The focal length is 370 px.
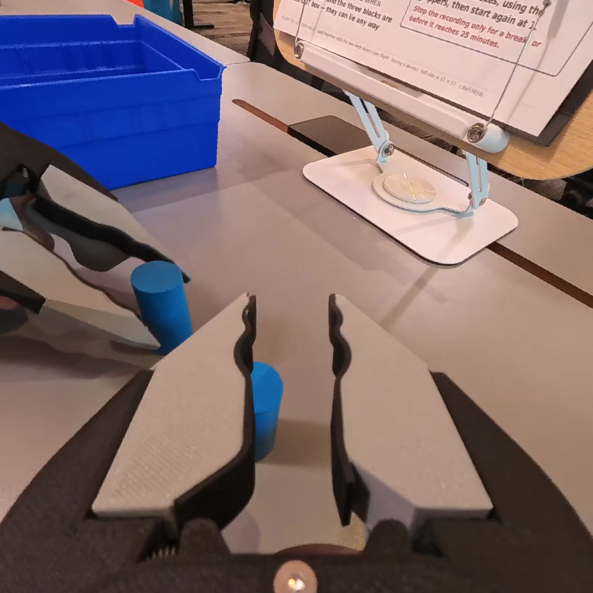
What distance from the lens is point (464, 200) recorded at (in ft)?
1.480

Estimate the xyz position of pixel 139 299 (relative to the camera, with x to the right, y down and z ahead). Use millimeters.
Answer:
(-94, 3, 220)

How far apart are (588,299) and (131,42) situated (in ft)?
1.971

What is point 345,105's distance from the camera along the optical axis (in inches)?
26.17

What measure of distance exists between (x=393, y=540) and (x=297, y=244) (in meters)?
0.321

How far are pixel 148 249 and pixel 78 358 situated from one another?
8.9cm

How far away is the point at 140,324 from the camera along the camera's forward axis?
8.40 inches

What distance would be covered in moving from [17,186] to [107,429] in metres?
0.192

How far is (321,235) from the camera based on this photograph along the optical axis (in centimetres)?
37.9

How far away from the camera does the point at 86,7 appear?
93.3 cm

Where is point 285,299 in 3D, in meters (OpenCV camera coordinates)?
(-0.009, 0.005, 0.307)

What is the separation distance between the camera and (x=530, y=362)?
286mm

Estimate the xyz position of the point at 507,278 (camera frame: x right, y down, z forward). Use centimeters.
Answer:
(20.5, -1.5, 36.0)

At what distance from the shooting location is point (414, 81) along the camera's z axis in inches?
11.80

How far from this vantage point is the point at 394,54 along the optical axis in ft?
1.015

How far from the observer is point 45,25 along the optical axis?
0.442 meters
